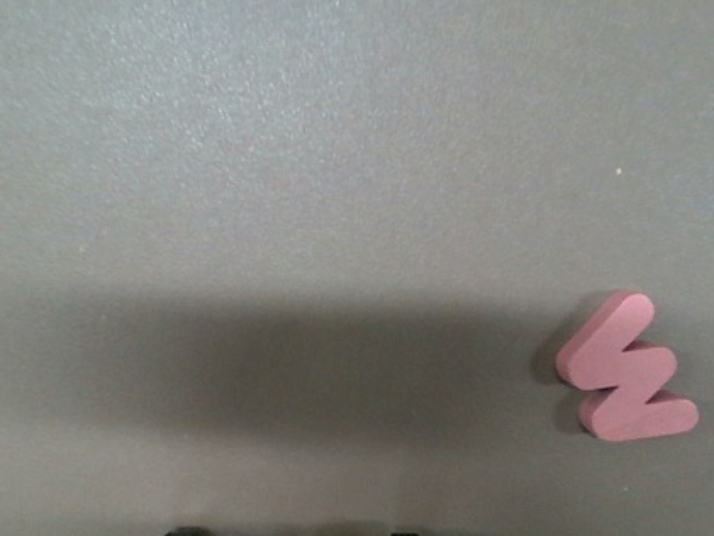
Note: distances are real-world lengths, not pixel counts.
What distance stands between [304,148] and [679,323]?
97 mm

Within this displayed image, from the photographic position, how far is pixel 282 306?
14.9 centimetres

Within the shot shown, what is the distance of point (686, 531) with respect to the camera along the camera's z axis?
0.163 m

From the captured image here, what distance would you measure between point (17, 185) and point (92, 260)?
0.074 feet

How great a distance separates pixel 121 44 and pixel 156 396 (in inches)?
3.05

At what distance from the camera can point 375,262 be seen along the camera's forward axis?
0.493ft

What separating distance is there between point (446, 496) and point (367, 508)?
2.0 centimetres

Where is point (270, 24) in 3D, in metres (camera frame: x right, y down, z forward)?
(-0.019, -0.052, 0.144)

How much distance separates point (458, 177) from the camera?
0.150 metres

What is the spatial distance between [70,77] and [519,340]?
0.116m

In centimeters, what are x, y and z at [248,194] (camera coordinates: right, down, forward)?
(-2.4, -1.6, 14.7)

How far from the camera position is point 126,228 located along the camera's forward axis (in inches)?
5.71

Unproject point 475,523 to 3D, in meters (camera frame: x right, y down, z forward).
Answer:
(0.029, 0.062, 0.157)

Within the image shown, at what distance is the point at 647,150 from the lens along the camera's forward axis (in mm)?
153

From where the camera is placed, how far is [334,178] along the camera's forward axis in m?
0.148

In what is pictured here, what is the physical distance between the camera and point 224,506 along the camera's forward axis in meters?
0.151

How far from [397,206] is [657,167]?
2.37 inches

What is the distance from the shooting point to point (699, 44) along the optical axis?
0.152 m
